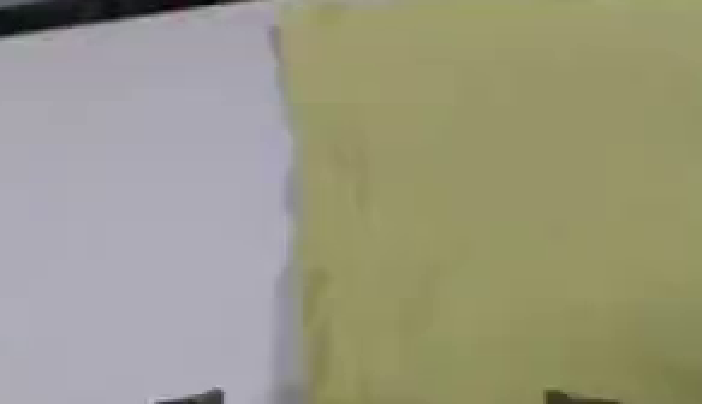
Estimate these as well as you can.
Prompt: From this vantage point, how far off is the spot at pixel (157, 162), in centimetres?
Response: 40.6 cm.

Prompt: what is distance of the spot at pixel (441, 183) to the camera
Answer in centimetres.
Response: 36.1 cm.

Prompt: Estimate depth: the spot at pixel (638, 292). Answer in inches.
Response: 11.3 in.

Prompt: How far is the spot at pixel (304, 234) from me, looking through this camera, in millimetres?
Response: 334 mm.

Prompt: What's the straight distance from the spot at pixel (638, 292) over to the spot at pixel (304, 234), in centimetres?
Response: 13.3 cm.

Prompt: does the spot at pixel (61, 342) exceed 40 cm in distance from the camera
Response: No.

